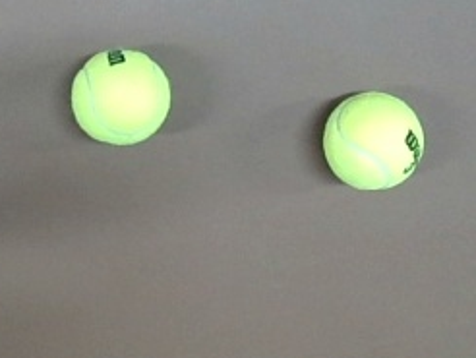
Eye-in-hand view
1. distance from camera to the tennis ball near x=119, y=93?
49.5cm
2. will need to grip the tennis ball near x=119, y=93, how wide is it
6.5cm
